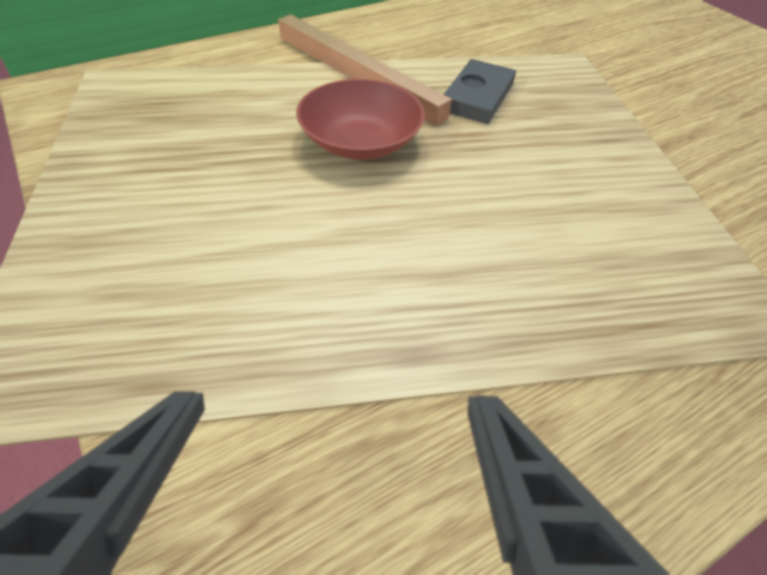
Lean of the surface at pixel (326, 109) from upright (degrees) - 43 degrees
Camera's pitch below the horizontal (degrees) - 50 degrees
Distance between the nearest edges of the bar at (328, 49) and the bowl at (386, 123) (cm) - 1.7 cm
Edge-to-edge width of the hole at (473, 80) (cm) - 2.6 cm
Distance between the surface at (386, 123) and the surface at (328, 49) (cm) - 13.4 cm
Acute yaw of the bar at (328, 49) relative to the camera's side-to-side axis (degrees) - 45 degrees
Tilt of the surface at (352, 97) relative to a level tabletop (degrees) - 52 degrees
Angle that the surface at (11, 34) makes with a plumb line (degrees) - 0 degrees
